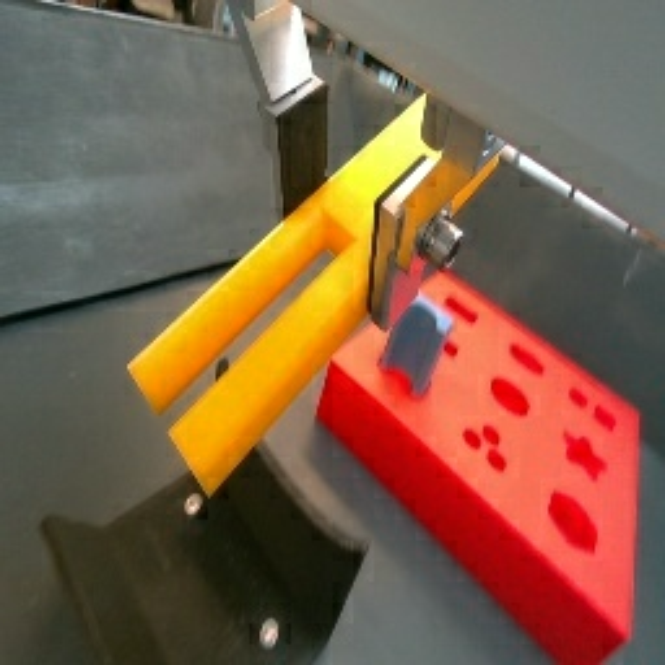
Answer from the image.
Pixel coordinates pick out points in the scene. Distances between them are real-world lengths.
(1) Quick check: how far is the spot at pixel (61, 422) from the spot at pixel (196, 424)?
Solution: approximately 227 mm
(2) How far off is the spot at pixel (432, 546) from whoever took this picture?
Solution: approximately 299 mm
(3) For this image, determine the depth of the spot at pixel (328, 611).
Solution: approximately 222 mm
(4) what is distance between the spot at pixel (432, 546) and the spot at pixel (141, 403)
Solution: approximately 233 mm
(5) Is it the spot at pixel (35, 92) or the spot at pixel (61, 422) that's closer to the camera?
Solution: the spot at pixel (61, 422)
